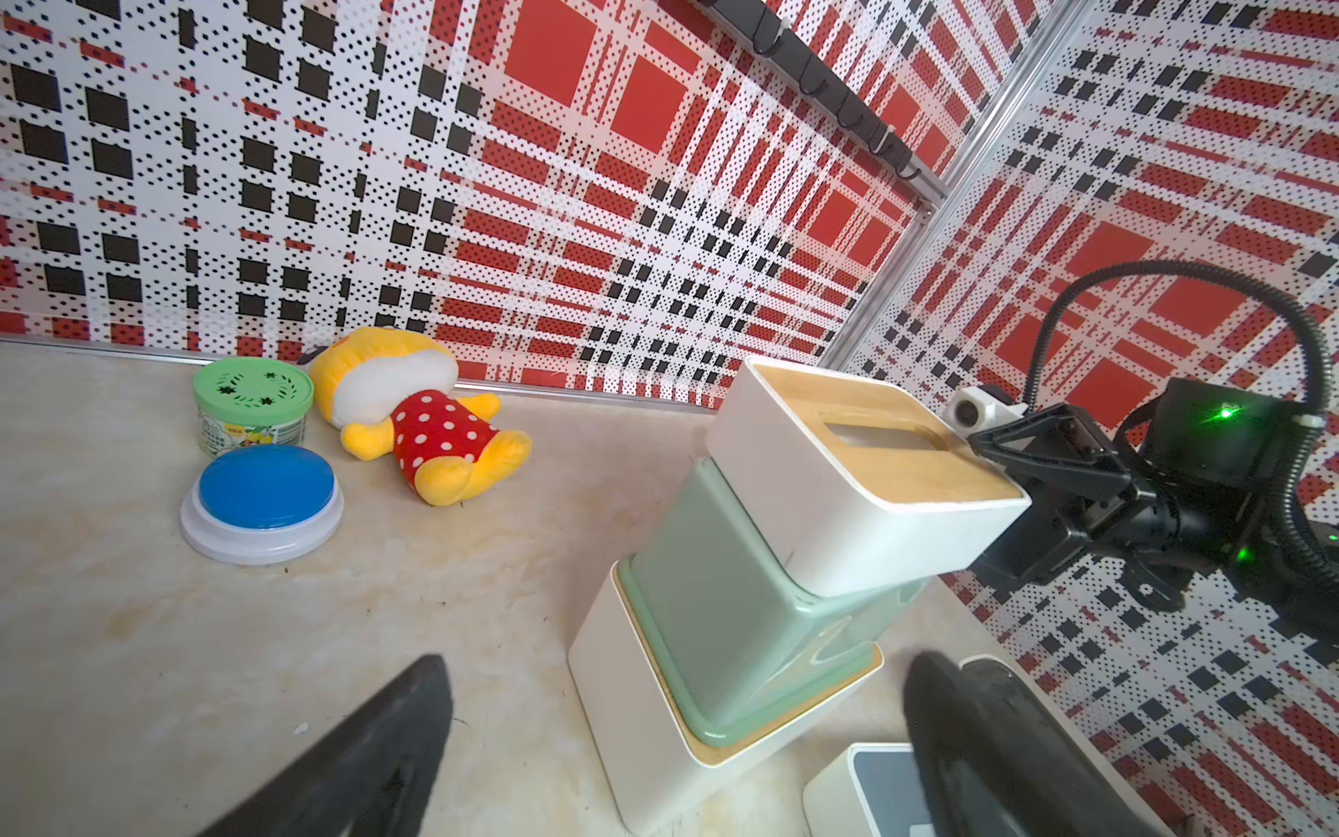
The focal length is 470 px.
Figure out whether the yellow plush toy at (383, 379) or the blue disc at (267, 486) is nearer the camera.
The blue disc is in front.
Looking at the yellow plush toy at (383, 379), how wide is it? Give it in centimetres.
10.5 centimetres wide.
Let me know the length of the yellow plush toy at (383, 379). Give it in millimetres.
Looks like 174 millimetres.
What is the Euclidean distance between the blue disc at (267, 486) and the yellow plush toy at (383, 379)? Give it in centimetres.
Straight line: 11.4 centimetres.
